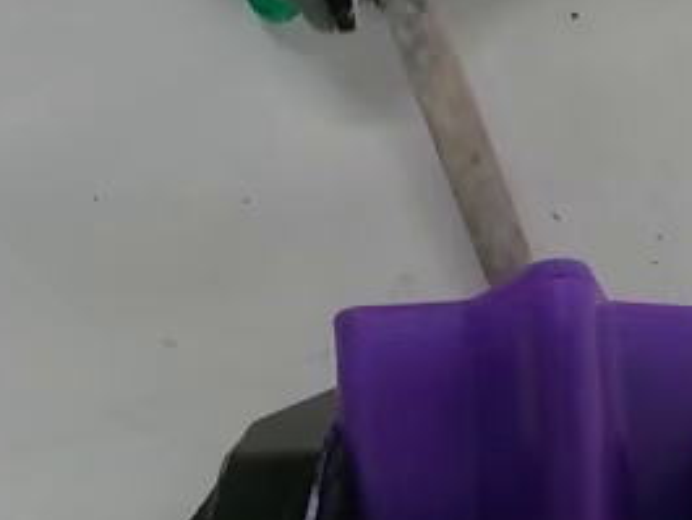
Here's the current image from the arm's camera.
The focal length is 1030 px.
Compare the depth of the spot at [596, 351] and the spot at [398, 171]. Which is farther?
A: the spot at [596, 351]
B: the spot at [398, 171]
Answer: B
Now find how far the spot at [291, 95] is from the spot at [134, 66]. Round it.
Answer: 0.02 meters.
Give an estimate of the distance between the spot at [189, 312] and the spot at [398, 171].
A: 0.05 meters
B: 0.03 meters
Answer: B
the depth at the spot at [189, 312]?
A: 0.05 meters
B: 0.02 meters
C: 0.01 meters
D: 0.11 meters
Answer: D
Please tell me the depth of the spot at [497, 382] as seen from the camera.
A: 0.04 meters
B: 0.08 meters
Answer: B
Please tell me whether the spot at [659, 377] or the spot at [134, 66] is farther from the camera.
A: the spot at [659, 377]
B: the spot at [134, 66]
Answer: B
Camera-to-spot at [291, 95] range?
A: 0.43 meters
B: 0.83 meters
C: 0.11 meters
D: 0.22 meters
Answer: C
